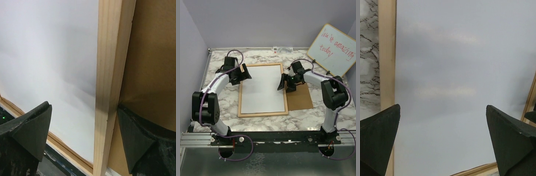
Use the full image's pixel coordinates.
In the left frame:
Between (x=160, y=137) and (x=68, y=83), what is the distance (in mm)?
129

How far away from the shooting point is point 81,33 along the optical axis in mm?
124

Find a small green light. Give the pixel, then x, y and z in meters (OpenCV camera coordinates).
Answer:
(3, 117), at (-0.302, 0.106, 0.508)

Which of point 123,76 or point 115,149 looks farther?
point 115,149

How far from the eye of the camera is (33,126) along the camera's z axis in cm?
10.8

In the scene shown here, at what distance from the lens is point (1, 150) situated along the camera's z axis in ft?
0.224

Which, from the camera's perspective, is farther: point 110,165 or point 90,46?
point 110,165

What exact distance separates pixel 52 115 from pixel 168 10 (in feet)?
0.778

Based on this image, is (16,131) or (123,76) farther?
(123,76)

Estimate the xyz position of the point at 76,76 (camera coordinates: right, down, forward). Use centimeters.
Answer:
(-1.2, -1.2, 16.0)

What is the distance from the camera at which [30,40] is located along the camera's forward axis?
0.591ft

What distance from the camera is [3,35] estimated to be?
21.9cm

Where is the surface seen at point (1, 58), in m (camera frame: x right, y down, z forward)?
(-0.161, -0.055, 0.269)

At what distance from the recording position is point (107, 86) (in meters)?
0.114

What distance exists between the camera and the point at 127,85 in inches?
4.86

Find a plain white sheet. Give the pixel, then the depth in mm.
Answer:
(44, 48), 170 mm

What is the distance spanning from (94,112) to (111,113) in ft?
0.135

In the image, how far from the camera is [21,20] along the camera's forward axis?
6.73 inches

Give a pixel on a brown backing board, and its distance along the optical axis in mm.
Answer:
(169, 55), 91 mm

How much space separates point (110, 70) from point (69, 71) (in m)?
0.070
